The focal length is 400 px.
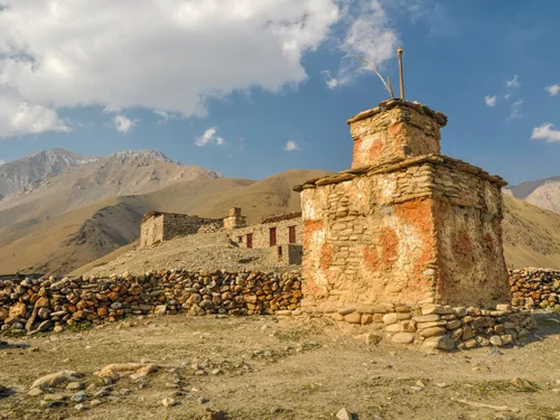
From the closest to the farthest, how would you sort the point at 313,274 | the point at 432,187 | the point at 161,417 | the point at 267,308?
the point at 161,417
the point at 432,187
the point at 313,274
the point at 267,308

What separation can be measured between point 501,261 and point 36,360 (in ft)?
31.7

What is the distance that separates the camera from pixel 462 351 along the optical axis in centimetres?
679

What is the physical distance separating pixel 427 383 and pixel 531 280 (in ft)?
40.5

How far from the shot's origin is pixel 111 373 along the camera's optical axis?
5232mm

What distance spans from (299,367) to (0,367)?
14.5 feet

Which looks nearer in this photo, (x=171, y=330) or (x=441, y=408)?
(x=441, y=408)

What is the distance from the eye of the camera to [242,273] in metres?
12.0

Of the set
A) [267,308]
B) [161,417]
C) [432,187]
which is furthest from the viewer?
[267,308]

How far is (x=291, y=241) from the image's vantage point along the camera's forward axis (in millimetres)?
29353

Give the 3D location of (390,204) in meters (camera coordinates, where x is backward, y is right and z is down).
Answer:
(-8.48, 2.37, -0.12)

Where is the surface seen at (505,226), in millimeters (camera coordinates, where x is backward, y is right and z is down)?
(-48604, 27945, 2094)

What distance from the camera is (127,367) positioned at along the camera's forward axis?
217 inches

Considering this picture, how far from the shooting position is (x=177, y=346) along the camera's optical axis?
714 centimetres

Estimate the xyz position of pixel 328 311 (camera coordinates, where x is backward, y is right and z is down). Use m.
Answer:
(-8.79, 1.09, 2.28)

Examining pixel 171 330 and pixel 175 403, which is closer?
pixel 175 403

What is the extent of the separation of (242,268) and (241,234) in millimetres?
10151

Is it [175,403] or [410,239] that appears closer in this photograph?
[175,403]

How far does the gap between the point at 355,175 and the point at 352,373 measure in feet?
16.1

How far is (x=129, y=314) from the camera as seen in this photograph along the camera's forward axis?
33.9 feet

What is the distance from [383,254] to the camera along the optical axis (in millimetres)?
8425

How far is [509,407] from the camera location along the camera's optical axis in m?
4.23

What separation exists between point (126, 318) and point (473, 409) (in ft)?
27.5
